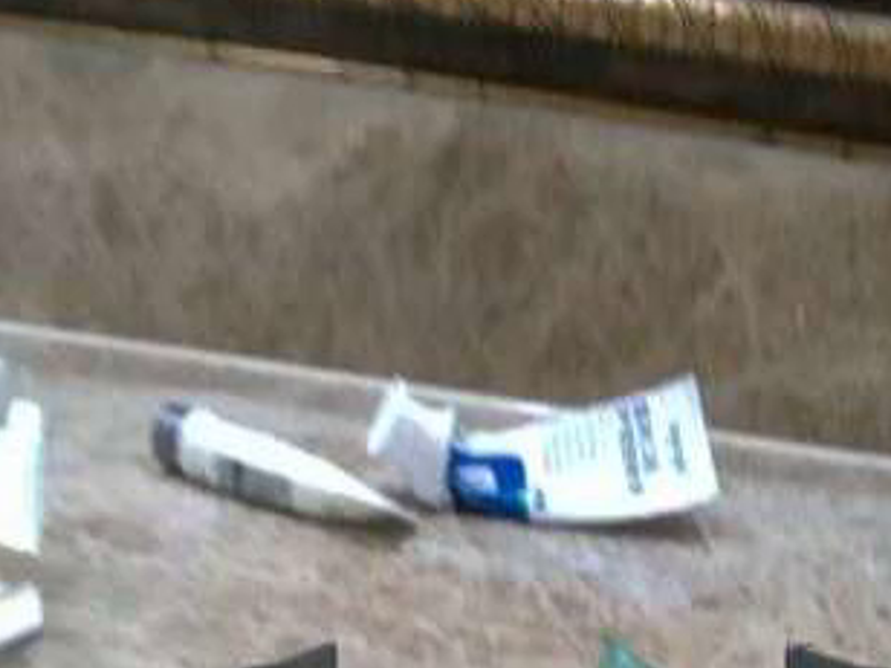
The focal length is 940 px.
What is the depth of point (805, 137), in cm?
50.1
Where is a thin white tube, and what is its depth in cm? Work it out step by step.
Pixel: (273, 469)
Opposite edges: (150, 426), (402, 528)
Size in the image = √((402 - 150)² + (528 - 426)²) = 272 px
Actual size ≈ 11.3 cm
Depth = focal length · actual size / size in the image = 940 · 11.3 / 272 = 39.1 cm
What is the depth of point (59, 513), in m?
0.363
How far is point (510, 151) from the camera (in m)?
0.507
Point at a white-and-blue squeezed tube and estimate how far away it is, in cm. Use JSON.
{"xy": [565, 458], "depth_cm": 43.2}
